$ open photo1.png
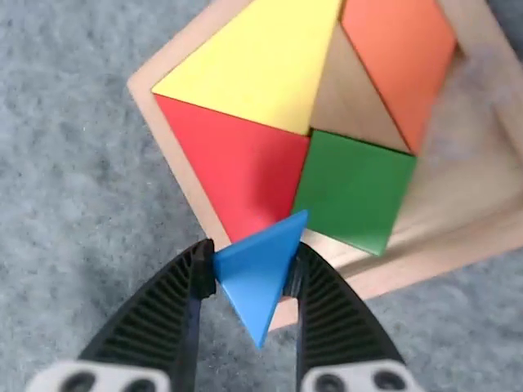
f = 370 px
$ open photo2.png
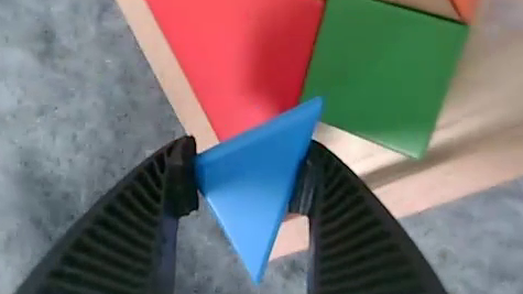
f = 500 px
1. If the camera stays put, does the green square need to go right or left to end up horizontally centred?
left
